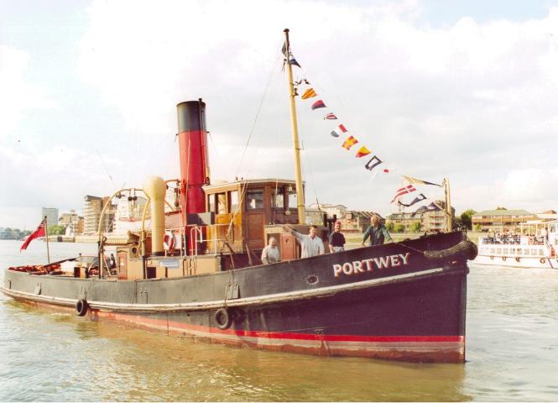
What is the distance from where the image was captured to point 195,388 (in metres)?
8.42

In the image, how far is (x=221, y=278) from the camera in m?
10.5

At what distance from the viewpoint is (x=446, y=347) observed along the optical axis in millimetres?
9211

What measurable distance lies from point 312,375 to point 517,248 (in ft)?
119

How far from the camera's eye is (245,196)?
39.7ft

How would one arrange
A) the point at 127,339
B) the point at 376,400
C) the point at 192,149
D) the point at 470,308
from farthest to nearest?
the point at 470,308 > the point at 192,149 > the point at 127,339 > the point at 376,400

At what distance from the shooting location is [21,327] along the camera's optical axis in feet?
47.6

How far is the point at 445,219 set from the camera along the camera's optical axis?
9.31m

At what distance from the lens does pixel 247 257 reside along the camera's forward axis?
11836mm

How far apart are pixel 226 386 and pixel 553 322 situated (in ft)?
37.5

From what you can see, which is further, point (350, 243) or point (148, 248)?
point (350, 243)

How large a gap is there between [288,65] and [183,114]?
451cm

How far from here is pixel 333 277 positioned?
930cm

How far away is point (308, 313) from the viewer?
31.5 ft

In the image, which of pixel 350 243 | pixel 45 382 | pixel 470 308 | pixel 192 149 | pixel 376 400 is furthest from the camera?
pixel 350 243

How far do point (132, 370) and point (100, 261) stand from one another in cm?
600

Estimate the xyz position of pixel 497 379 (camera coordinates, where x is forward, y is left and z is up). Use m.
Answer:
(8.74, -4.13, -3.36)

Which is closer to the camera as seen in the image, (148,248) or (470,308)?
(148,248)

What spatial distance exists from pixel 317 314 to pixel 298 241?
2010 mm

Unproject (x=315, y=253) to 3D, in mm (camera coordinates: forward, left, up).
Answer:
(10094, -788, -1146)

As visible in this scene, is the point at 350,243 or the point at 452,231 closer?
the point at 452,231

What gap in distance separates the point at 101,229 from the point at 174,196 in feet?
8.75

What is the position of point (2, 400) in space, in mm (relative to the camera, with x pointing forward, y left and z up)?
(8164, 4893, -3521)
